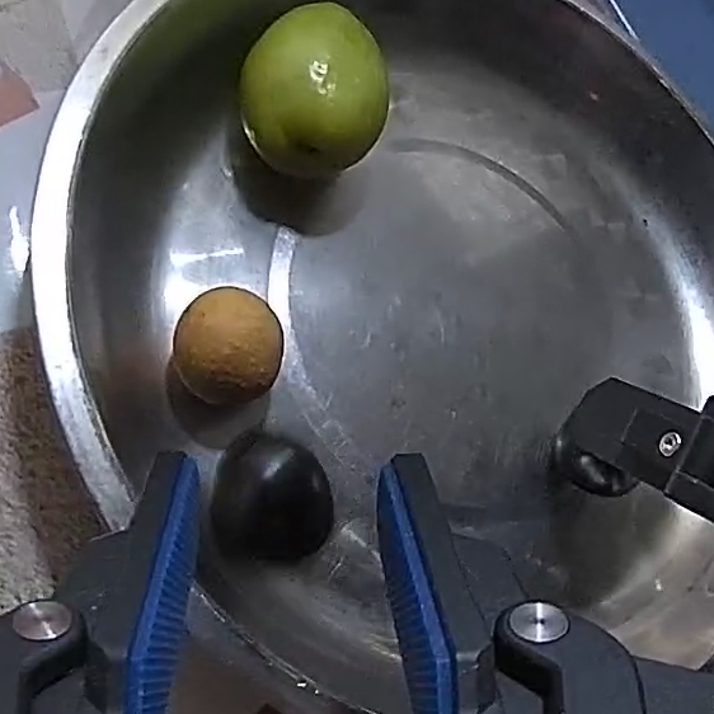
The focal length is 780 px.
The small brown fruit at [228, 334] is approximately 23 millimeters in width.
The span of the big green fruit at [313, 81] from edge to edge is 38 millimeters.
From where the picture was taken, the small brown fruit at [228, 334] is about 161 millimeters away.
